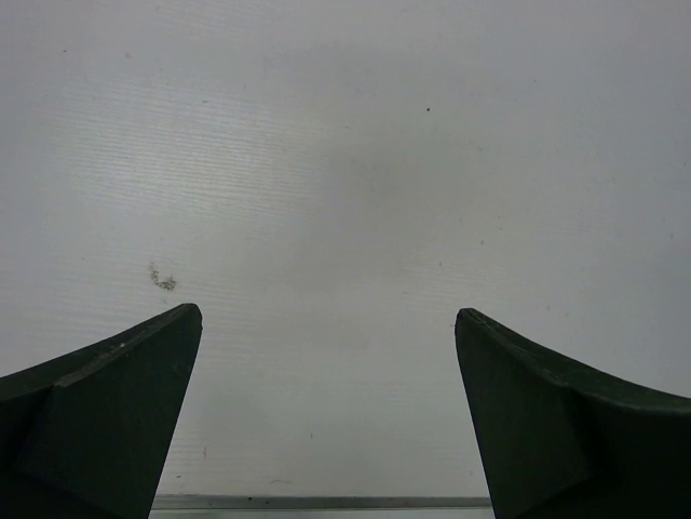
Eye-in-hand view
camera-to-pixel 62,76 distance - 27.8 cm
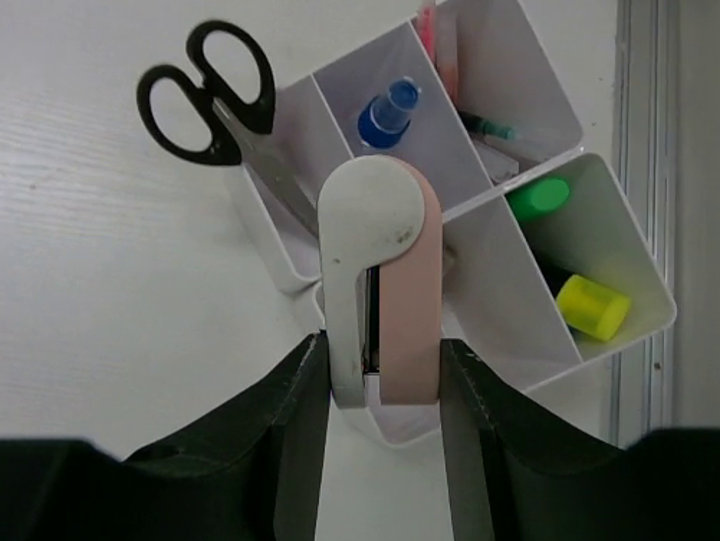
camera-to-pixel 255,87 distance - 36.5 cm
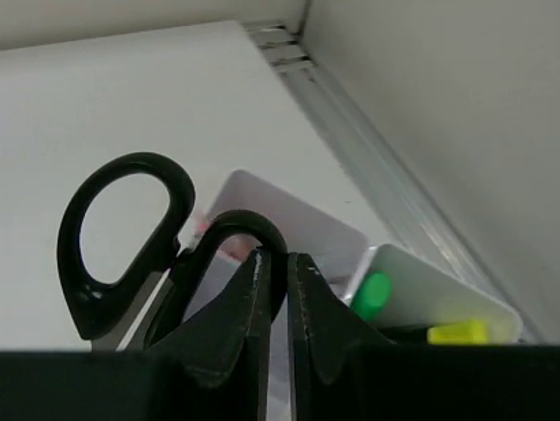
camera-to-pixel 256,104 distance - 54.9 cm
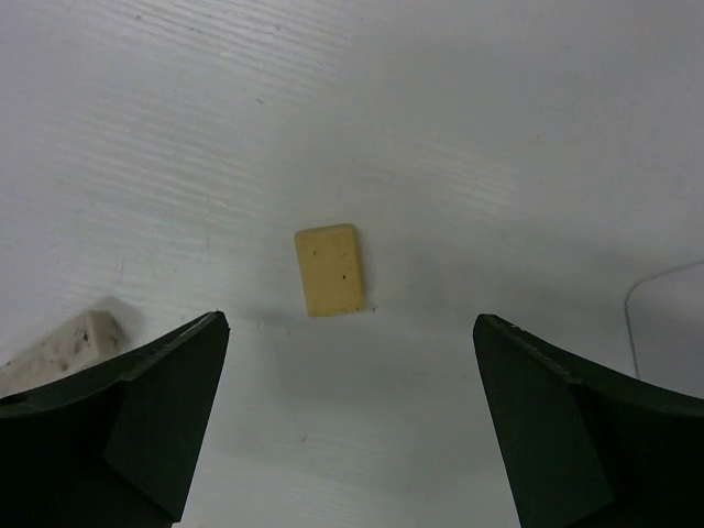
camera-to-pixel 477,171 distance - 16.3 cm
